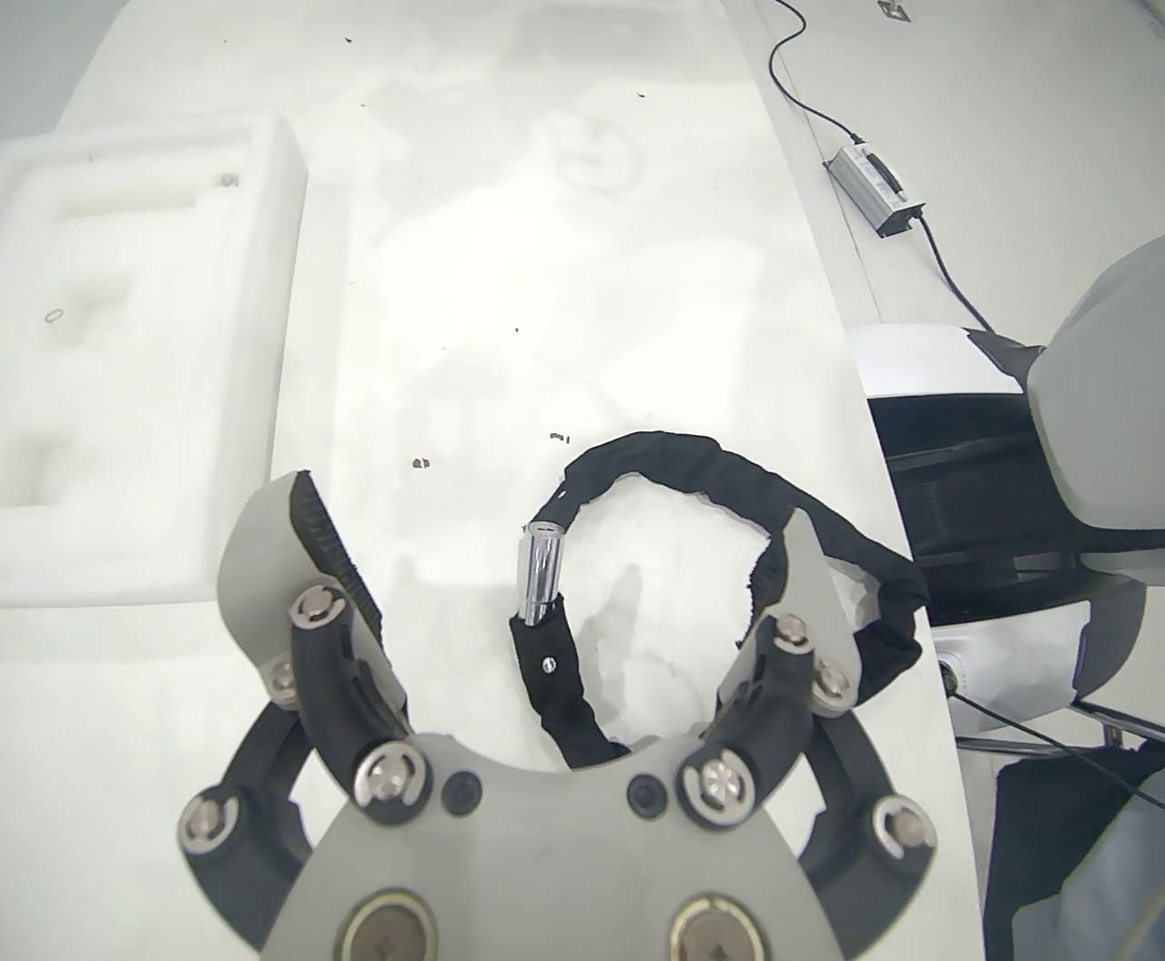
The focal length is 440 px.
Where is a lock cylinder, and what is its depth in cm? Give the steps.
Pixel: (540, 570)
Opposite edges: (531, 625), (545, 521)
Apparent span = sqrt((545 - 531)^2 + (625 - 521)^2) = 105 px
True span: about 4.9 cm
Depth = focal length * true span / apparent span = 440 * 4.9 / 105 = 20.5 cm
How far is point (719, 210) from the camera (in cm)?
32.0
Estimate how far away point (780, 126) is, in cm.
123.6
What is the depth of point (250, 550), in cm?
8.9
